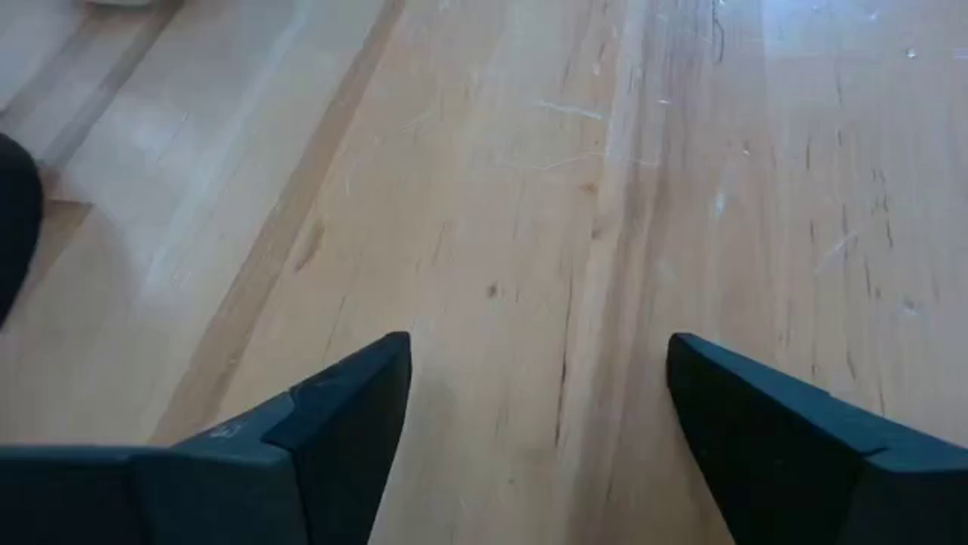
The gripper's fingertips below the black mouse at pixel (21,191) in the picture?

Yes.

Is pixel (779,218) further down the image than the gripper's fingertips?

No.

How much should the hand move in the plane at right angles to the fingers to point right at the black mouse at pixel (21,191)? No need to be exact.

The move is 17 cm left and 3 cm up.

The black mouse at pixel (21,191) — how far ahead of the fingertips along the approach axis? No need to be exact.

Roughly 7 cm.

